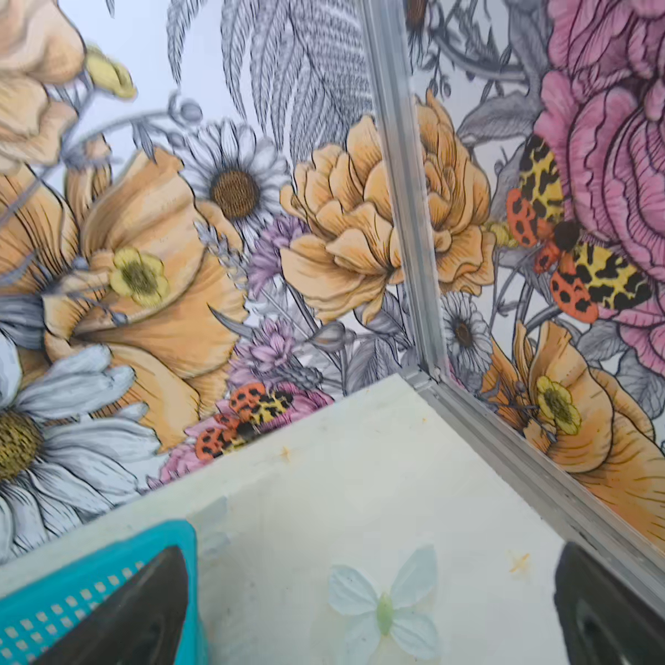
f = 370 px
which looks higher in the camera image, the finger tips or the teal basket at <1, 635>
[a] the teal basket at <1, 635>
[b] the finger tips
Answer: [b]
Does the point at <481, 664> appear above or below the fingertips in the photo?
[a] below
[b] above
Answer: [a]
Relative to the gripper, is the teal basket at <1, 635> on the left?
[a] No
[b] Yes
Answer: [b]
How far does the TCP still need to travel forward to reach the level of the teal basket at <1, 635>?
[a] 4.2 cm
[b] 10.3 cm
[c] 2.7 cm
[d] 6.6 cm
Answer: [b]
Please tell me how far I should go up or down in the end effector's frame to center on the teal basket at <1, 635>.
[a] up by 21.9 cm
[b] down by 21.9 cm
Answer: [b]
